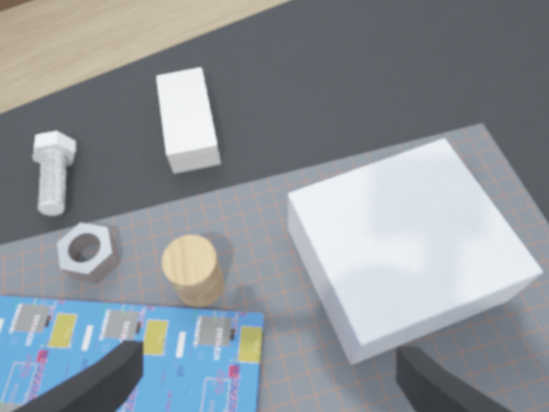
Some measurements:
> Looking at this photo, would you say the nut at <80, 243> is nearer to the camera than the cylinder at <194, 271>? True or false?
false
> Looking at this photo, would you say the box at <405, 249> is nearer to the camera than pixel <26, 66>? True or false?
true
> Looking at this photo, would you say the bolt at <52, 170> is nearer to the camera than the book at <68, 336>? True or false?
false
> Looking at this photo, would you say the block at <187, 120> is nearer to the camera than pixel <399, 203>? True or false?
false
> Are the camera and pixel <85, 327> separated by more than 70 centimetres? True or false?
false
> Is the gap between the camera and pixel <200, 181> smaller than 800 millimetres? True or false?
true
